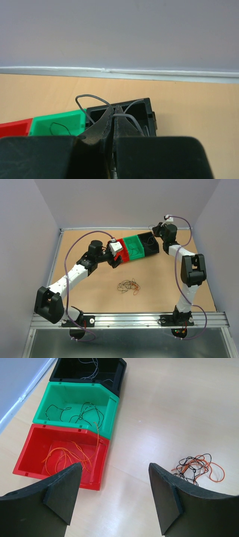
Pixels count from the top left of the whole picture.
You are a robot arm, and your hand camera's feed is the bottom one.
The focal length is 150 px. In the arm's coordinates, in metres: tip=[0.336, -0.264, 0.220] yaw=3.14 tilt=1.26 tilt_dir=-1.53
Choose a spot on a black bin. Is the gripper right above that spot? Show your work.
Black bin: at (121, 372)
Going straight down, the gripper lands at: (131, 487)
Gap right in the picture: about -0.011 m
Gap up in the picture: about 0.300 m
Picture right, in the arm's axes = (cos(yaw), sin(yaw)) = (cos(3.14), sin(3.14)) = (-1.000, 0.002)
Picture up, in the arm's axes = (-sin(yaw), cos(yaw)) = (-0.002, -1.000)
Move = gap right * picture right + gap up * picture up = -0.011 * (-1.000, 0.002) + 0.300 * (-0.002, -1.000) = (0.010, -0.300) m
New position = tip + move = (0.336, -0.264) + (0.010, -0.300) = (0.346, -0.564) m
Distance to move = sqrt(0.010^2 + (-0.300)^2) = 0.300 m
Lined up (within 0.02 m)? 0.300 >= 0.02, so no
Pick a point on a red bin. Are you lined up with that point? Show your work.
Red bin: at (97, 466)
Going straight down, the gripper lands at: (131, 487)
Gap right in the picture: about -0.070 m
Gap up in the picture: about 0.043 m
Picture right, in the arm's axes = (cos(yaw), sin(yaw)) = (cos(3.14), sin(3.14)) = (-1.000, 0.002)
Picture up, in the arm's axes = (-sin(yaw), cos(yaw)) = (-0.002, -1.000)
Move = gap right * picture right + gap up * picture up = -0.070 * (-1.000, 0.002) + 0.043 * (-0.002, -1.000) = (0.070, -0.043) m
New position = tip + move = (0.336, -0.264) + (0.070, -0.043) = (0.406, -0.307) m
Distance to move = sqrt(0.070^2 + (-0.043)^2) = 0.082 m
Lined up (within 0.02 m)? 0.082 >= 0.02, so no
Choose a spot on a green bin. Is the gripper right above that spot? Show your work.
Green bin: at (112, 414)
Going straight down, the gripper lands at: (131, 487)
Gap right in the picture: about -0.038 m
Gap up in the picture: about 0.173 m
Picture right, in the arm's axes = (cos(yaw), sin(yaw)) = (cos(3.14), sin(3.14)) = (-1.000, 0.002)
Picture up, in the arm's axes = (-sin(yaw), cos(yaw)) = (-0.002, -1.000)
Move = gap right * picture right + gap up * picture up = -0.038 * (-1.000, 0.002) + 0.173 * (-0.002, -1.000) = (0.038, -0.173) m
New position = tip + move = (0.336, -0.264) + (0.038, -0.173) = (0.374, -0.437) m
Distance to move = sqrt(0.038^2 + (-0.173)^2) = 0.177 m
Lined up (within 0.02 m)? 0.177 >= 0.02, so no
